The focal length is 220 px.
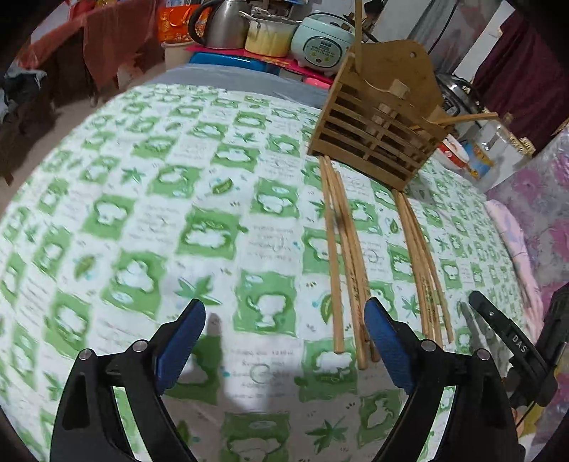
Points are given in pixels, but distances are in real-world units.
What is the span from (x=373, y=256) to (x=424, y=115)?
213 millimetres

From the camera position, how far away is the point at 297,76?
536 mm

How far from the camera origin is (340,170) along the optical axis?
250 millimetres

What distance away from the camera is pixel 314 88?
45.5 centimetres

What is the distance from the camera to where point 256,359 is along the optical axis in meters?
0.119

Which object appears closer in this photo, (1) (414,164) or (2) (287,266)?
(2) (287,266)

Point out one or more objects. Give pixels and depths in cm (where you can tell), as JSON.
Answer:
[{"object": "slatted wooden utensil holder", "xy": [376, 138], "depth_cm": 21.7}, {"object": "kettle", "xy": [223, 25]}, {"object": "green-and-white checked cloth", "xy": [149, 213], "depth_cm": 14.6}]

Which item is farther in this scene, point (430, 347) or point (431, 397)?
point (430, 347)

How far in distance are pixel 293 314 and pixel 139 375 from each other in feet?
0.352

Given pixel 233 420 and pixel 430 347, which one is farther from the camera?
pixel 233 420

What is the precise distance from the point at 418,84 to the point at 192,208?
30.1 centimetres

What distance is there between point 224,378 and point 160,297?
64mm

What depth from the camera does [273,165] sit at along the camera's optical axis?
0.214 meters

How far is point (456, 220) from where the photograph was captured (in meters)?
0.300

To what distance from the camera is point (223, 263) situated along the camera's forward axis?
0.479 ft

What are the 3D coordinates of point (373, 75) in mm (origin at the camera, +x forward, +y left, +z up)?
(196, -108, 206)

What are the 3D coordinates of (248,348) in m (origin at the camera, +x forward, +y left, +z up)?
(0.122, 0.023, -0.065)

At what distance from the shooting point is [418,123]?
0.186 m
